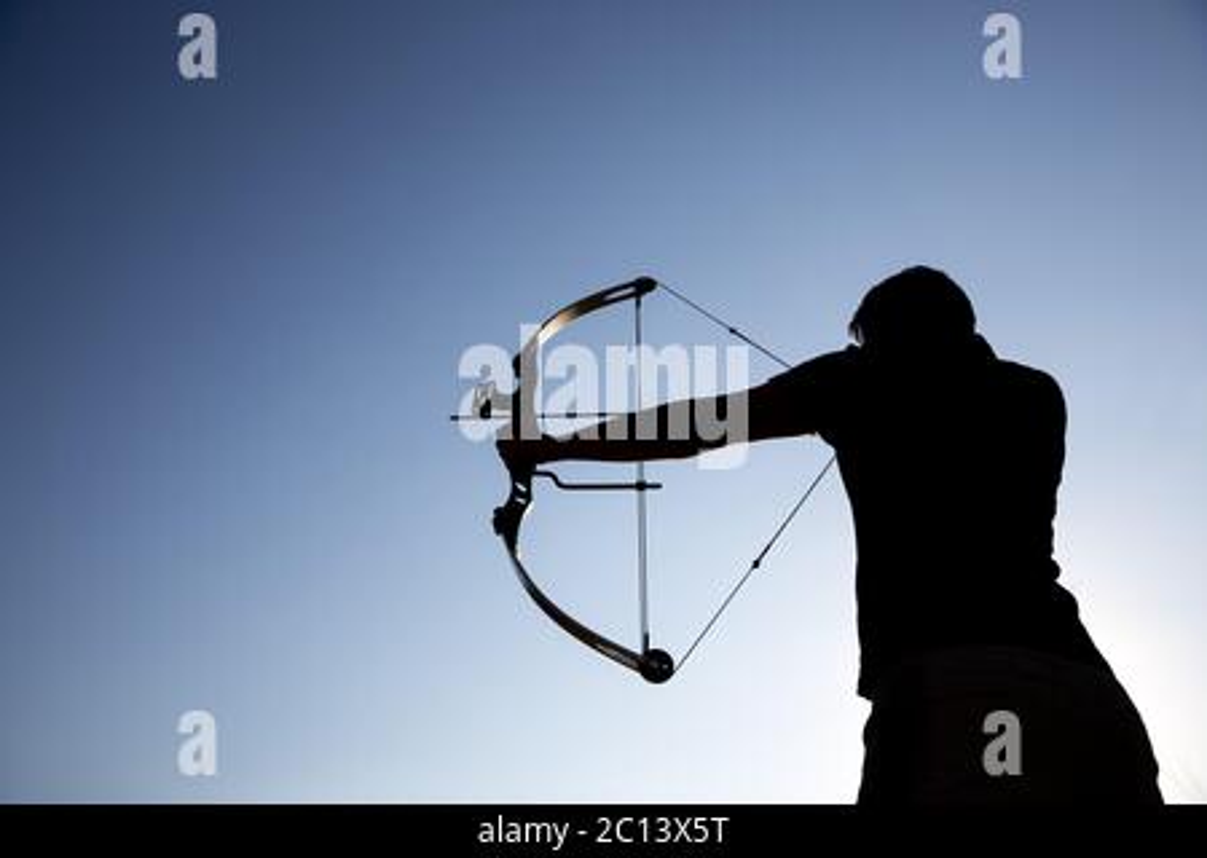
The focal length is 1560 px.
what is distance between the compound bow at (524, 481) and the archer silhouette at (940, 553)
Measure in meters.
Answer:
The compound bow at (524, 481) and the archer silhouette at (940, 553) are 1.46 m apart.
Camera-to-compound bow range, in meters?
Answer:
The compound bow appears at a camera distance of 3.63 m.
